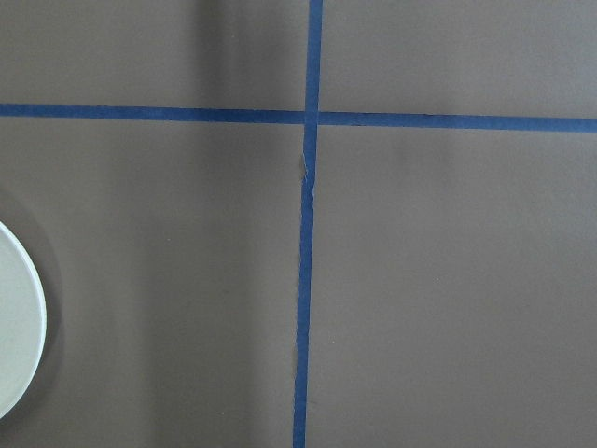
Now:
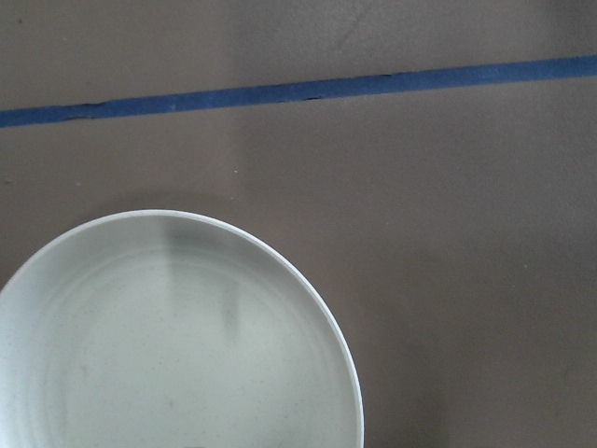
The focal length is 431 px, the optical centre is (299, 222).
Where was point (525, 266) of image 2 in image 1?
[171, 240]
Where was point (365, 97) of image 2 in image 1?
[77, 120]
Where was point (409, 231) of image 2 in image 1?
[102, 212]
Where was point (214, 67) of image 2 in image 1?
out of view
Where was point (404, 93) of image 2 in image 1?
[103, 120]
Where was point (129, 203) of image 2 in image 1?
out of view
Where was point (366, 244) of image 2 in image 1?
[74, 218]
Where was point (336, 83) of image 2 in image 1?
[59, 108]
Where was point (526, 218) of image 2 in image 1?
[174, 210]
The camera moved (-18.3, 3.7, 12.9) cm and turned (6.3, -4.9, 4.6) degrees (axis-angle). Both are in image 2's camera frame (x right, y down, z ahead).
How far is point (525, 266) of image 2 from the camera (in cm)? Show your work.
In image 1: (171, 240)
Lens distortion: small
Without the rotation = (171, 240) rotated by (-6.3, 4.9, -4.6) degrees = (213, 296)
Shift in x = 213 − 525 = -312 px
Pixels from centre = 213 − 299 = -86 px
Depth = (focal length × move right − pixels from centre × move ahead) ÷ shift = (431 × (-18.3) − (-86) × 12.9) ÷ (-312) = (-7887.3 − (-1109.4)) ÷ (-312) = -6777.9 ÷ (-312) = 21.7 cm
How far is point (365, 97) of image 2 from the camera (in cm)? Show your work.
In image 1: (77, 120)
Lens distortion: small
Without the rotation = (77, 120) rotated by (-6.3, 4.9, -4.6) degrees = (120, 187)
Shift in x = 120 − 365 = -245 px
Pixels from centre = 120 − 299 = -179 px
Depth = (focal length × move right − pixels from centre × move ahead) ÷ shift = (431 × (-18.3) − (-179) × 12.9) ÷ (-245) = (-7887.3 − (-2309.1)) ÷ (-245) = -5578.2 ÷ (-245) = 22.8 cm
